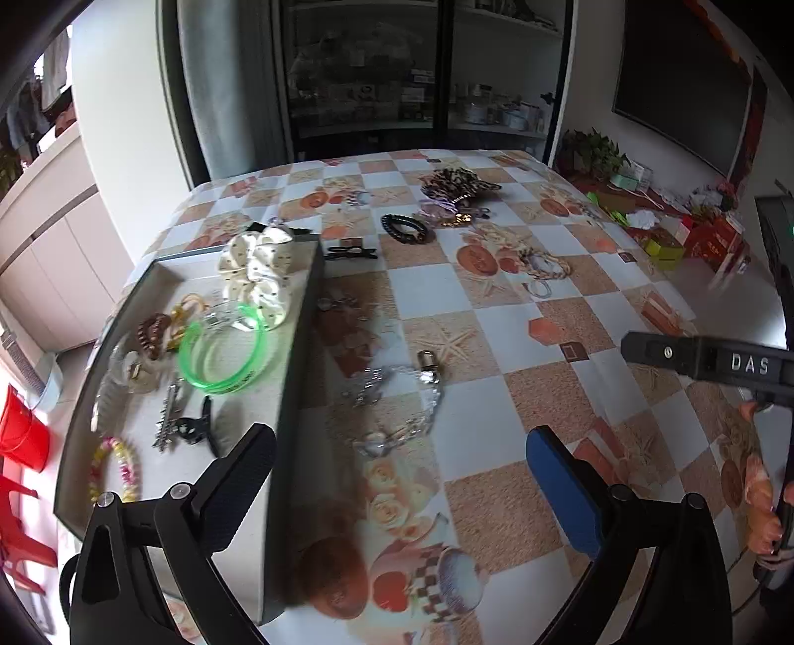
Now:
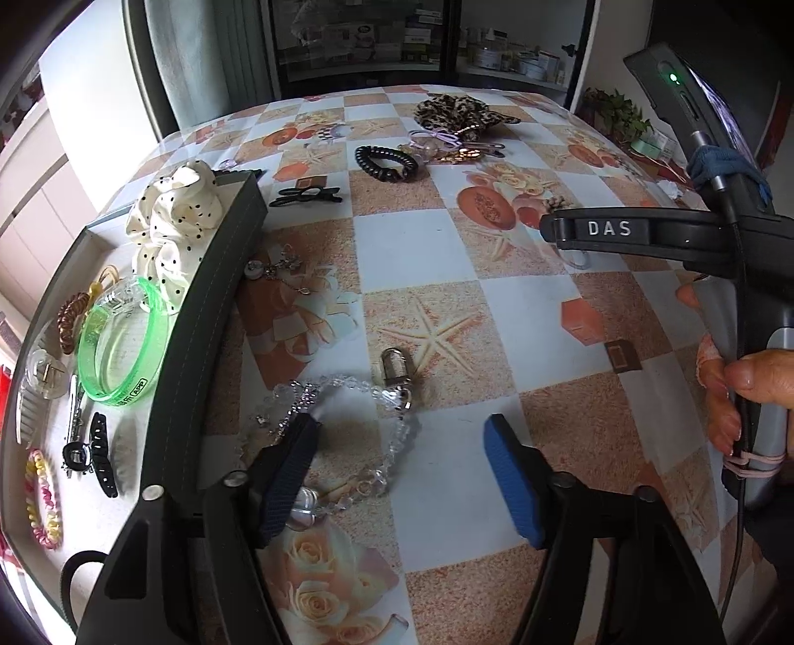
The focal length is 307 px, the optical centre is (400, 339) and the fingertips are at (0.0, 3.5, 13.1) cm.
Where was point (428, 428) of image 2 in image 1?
[449, 394]
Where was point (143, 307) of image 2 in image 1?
[236, 326]
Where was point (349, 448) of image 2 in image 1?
[403, 407]
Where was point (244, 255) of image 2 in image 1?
[316, 293]
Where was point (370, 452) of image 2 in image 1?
[416, 409]
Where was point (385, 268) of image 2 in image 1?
[413, 303]
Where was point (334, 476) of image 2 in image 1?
[395, 424]
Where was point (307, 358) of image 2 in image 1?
[370, 358]
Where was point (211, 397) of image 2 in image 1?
[304, 384]
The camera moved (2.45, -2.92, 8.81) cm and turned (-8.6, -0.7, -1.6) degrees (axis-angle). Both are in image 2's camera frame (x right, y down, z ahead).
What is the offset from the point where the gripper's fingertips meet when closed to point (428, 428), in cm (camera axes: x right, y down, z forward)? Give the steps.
Same point in image 1: (449, 394)
Lens distortion: small
Without the rotation = (449, 394) rotated by (8.6, 0.7, 1.6) degrees = (451, 349)
Parallax in y = 349 - 428 = -79 px
Pixels from centre = 349 - 339 = 10 px
Depth = (focal length × move down - pixels from centre × move ahead) / parallax = (307 × (-2.92) - 10 × 8.81) / (-79) = (-896.44 - 88.1) / (-79) = -984.54 / (-79) = 12.5 cm
Right of the camera ≈ 1.2 cm
Down from the camera ≈ 3.8 cm
From the fingertips = (right, down, depth) - fingertips = (1.2, 3.8, 12.5) - (0.0, 3.5, 13.1) = (1.2, 0.3, -0.6) cm
Is that point where the fingertips would close? yes
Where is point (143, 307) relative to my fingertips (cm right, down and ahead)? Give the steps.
Same point in image 1: (236, 326)
Lens distortion: too large to triangulate
Estimated depth ≈ 13.6 cm
Right of the camera ≈ -15.5 cm
Down from the camera ≈ -1.9 cm
From the fingertips = (right, down, depth) - fingertips = (-15.5, -1.9, 13.6) - (0.0, 3.5, 13.1) = (-15.5, -5.4, 0.5) cm
Is that point where the fingertips would close? no
